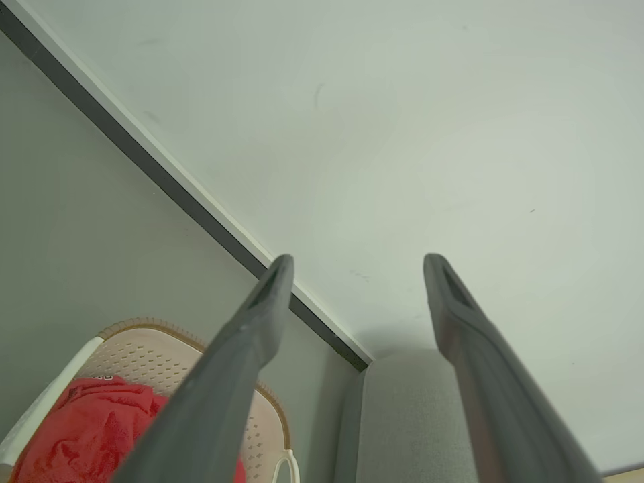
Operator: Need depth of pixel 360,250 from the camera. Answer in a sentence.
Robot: Its depth is about 69.9 cm.
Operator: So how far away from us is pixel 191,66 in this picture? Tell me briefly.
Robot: Estimated at 50.4 cm.
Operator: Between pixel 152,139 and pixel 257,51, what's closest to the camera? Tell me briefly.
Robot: Going with pixel 257,51.
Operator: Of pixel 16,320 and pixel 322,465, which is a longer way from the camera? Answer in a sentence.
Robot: I'd go with pixel 322,465.
